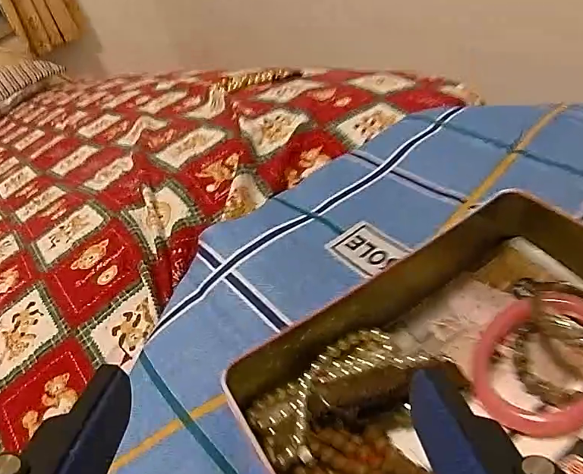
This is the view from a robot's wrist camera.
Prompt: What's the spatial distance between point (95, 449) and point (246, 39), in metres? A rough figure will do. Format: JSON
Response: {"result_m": 2.04}

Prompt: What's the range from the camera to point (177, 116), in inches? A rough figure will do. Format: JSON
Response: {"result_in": 26}

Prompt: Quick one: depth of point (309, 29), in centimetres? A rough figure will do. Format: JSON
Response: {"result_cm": 165}

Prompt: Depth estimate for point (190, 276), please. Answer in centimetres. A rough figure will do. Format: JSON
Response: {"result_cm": 32}

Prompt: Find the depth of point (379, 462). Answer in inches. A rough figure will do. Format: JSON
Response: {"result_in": 7}

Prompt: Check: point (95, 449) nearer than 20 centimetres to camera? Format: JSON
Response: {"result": true}

